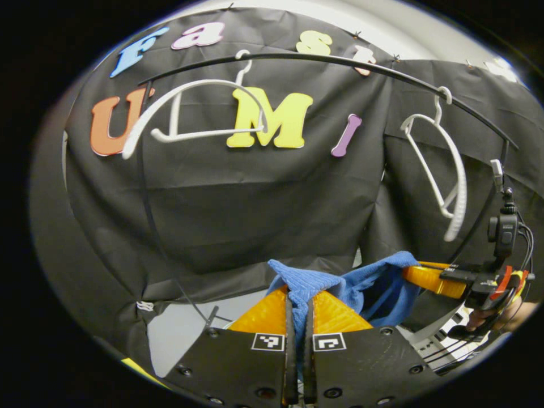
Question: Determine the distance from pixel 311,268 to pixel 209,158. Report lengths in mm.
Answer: About 965 mm apart.

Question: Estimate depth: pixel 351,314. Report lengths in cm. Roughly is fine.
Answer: 8 cm, roughly.

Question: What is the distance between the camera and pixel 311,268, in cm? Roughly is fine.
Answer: It's about 110 cm away.

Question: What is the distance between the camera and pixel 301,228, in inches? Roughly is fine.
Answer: Pixel 301,228 sits about 36 in away.

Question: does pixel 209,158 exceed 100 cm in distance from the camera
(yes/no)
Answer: no

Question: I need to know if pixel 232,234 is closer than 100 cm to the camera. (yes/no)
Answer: yes

